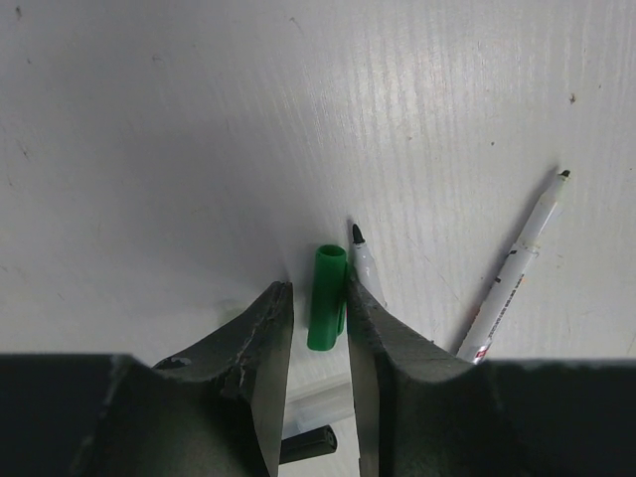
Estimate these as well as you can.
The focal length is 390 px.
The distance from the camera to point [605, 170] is 143 mm.
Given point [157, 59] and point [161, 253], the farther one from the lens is point [161, 253].
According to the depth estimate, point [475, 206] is 144 mm from the camera.
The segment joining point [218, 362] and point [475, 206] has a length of 110 mm.
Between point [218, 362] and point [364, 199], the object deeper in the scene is point [364, 199].
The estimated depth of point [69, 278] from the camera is 140 mm.
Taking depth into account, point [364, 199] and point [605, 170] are 91 mm apart.
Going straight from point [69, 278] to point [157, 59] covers 84 mm.
